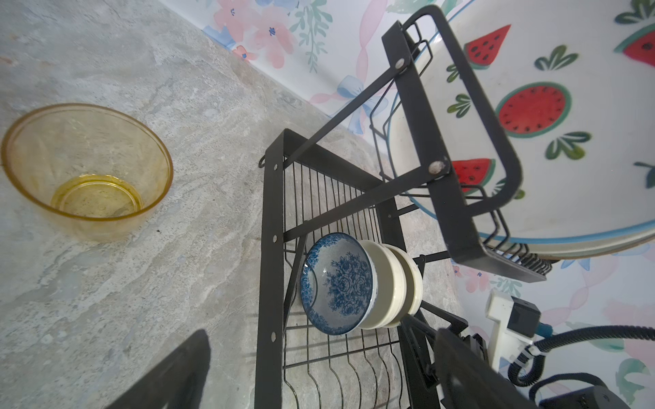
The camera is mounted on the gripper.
If the white bowl located at column 392, row 284 is the reference, is the translucent amber tumbler located at column 67, row 135 farther from the camera or closer?
Answer: Closer
If the translucent amber tumbler located at column 67, row 135 stays put, does the blue-patterned ceramic bowl located at column 337, row 278 need a nudge closer to the camera or farther from the camera to meet it?
Answer: Closer
In the frame, is the blue-patterned ceramic bowl located at column 337, row 278 to the right or to the left of the translucent amber tumbler located at column 67, row 135?
Answer: Right
In the camera view, which horizontal direction from the white bowl located at column 392, row 284 is the gripper in?
Answer: Left
If the robot picked up the blue-patterned ceramic bowl located at column 337, row 278 and carried it over to the translucent amber tumbler located at column 67, row 135, would it move up or down in the image?
Answer: Up
